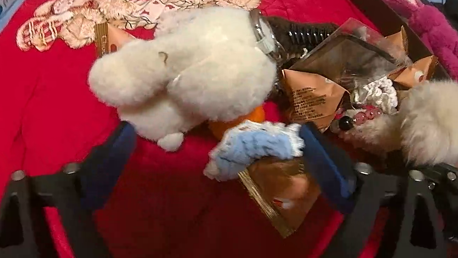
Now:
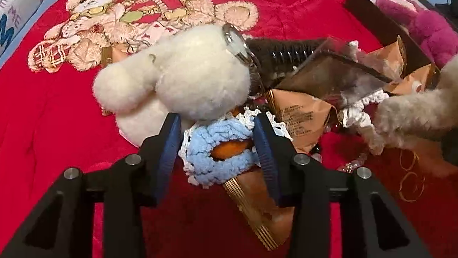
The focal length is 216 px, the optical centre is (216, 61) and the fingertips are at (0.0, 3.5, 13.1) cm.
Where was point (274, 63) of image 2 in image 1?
[291, 43]
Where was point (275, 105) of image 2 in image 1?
[286, 86]
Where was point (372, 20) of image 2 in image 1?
[373, 10]
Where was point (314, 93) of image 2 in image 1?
[326, 74]
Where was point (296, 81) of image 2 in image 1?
[311, 62]
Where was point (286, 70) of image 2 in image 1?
[297, 51]
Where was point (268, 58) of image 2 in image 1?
[285, 37]
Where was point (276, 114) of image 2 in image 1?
[287, 96]
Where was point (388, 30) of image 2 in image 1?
[390, 21]
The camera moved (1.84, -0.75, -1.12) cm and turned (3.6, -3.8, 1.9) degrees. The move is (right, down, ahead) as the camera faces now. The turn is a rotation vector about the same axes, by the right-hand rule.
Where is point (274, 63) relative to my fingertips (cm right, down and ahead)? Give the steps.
In image 1: (291, 43)
Lens distortion: small
Corrected for the turn = (291, 43) rotated by (-3.6, 3.8, -1.9) degrees = (307, 54)
Shift in x = 307 - 274 = 33 px
Pixels from centre = 307 - 216 = 91 px
Depth = (focal length · move right - pixels from centre · move ahead) / shift = (216 · 1.84 - 91 · (-1.12)) / 33 = (397.44 - (-101.92)) / 33 = 499.36 / 33 = 15.1 cm
Right of the camera ≈ 4.2 cm
Down from the camera ≈ 0.1 cm
Offset = (right, down, depth) - fingertips = (4.2, 0.1, 15.1) - (0.0, 3.5, 13.1) = (4.2, -3.4, 2.0) cm
Between the fingers? no
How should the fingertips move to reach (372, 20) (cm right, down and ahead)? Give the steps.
In image 1: (373, 10)
Lens distortion: too large to triangulate
Depth ≈ 24.7 cm
Right of the camera ≈ 22.4 cm
Down from the camera ≈ -6.0 cm
Offset = (right, down, depth) - fingertips = (22.4, -6.0, 24.7) - (0.0, 3.5, 13.1) = (22.4, -9.5, 11.6) cm
Between the fingers? no
